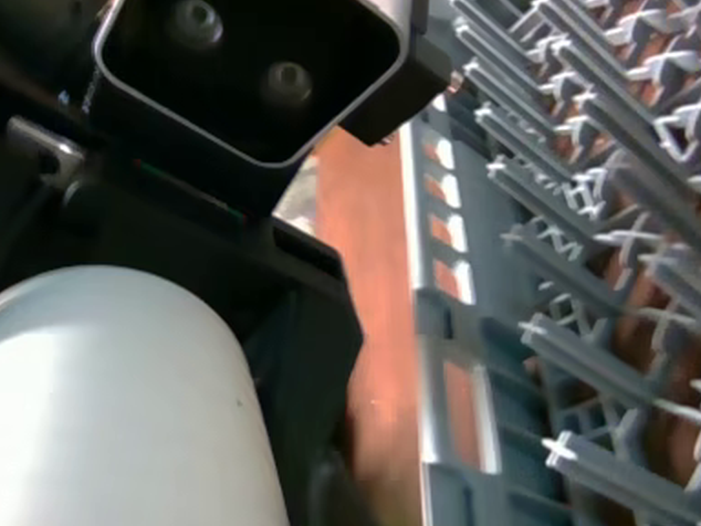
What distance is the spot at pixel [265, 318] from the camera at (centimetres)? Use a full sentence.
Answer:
From the lens, the spot at pixel [265, 318] is about 13.2 centimeters away.
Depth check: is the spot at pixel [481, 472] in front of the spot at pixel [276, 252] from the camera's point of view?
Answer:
no
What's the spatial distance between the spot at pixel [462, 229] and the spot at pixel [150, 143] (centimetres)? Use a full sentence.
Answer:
The real-world distance between the spot at pixel [462, 229] and the spot at pixel [150, 143] is approximately 26.4 centimeters.
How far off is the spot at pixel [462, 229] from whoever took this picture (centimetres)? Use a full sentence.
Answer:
Looking through the camera, the spot at pixel [462, 229] is about 36.1 centimeters away.
